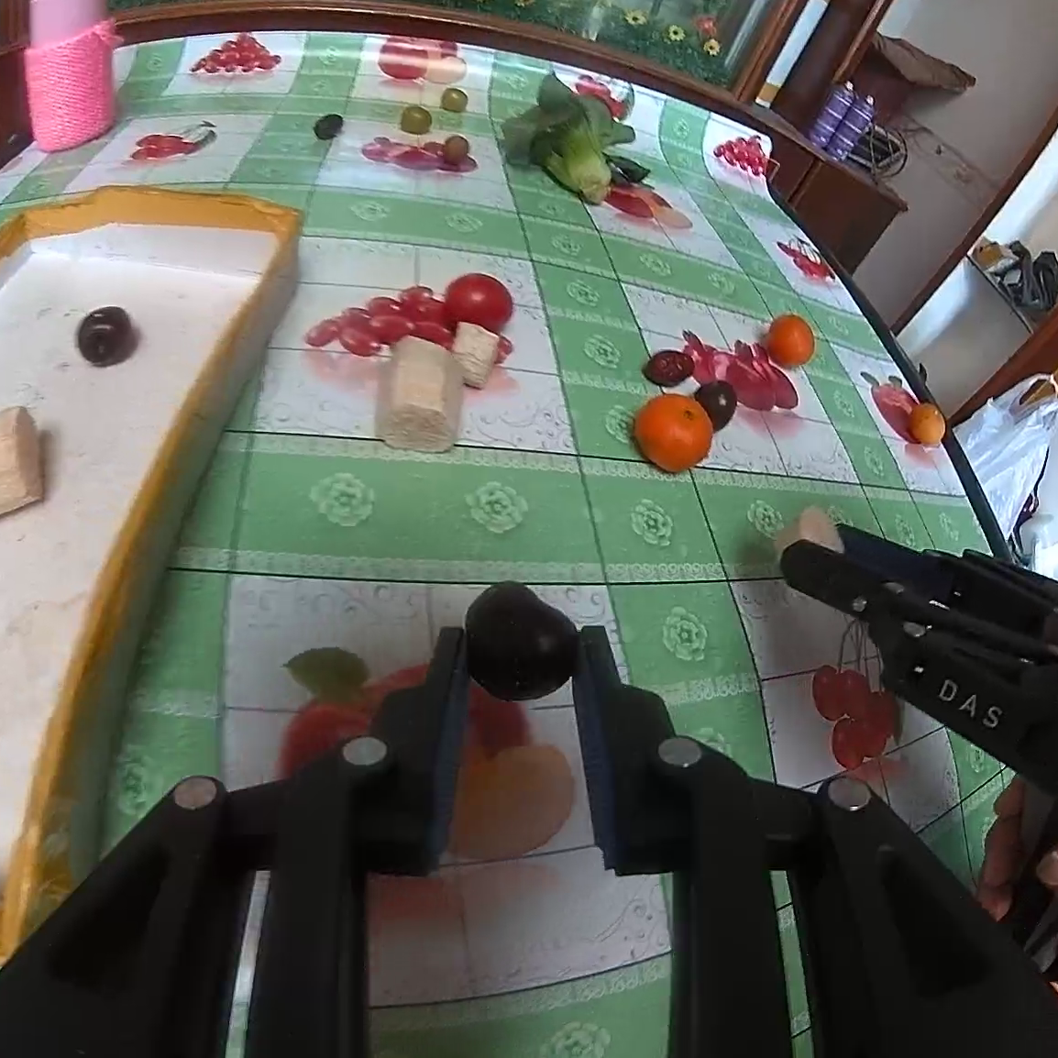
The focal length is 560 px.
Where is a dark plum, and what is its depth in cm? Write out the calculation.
Position in the image: (522, 641)
Edges: (484, 690), (548, 604)
Size in pixels = √((548 − 484)² + (690 − 604)²) = 107 px
Actual size ≈ 2.3 cm
Distance from the camera = focal length × actual size ÷ size in pixels = 560 × 2.3 ÷ 107 = 12.0 cm
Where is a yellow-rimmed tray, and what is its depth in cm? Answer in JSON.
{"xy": [232, 345], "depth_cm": 17.0}
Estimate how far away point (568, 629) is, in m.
0.117
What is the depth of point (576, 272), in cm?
31.8
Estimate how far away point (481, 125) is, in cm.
42.7
